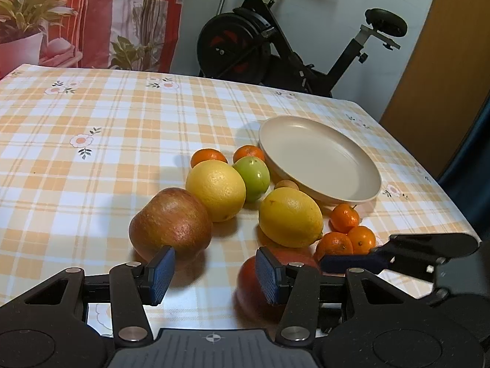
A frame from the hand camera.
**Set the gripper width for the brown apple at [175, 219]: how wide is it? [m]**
About 0.061m, judging by the image.

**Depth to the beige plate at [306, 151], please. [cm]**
Around 39.7cm.

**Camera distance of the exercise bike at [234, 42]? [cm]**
Roughly 132.2cm from the viewpoint.

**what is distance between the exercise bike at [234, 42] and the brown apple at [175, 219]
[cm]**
Somewhere around 138.9cm.

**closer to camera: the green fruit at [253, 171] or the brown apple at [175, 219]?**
The brown apple is nearer.

